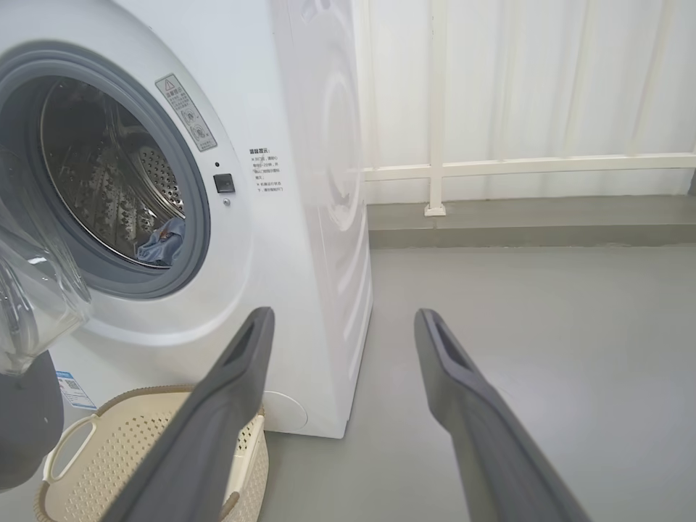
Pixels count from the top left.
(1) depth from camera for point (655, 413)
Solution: 57.7 cm.
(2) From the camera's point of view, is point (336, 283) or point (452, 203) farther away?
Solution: My answer is point (452, 203).
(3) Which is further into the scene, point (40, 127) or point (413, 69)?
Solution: Looks like point (413, 69).
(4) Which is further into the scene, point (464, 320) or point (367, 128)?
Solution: Point (367, 128) is the farther one.
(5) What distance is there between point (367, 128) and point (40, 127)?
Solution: I'd say 85.2 cm.
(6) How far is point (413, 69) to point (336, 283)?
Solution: About 80.8 cm.
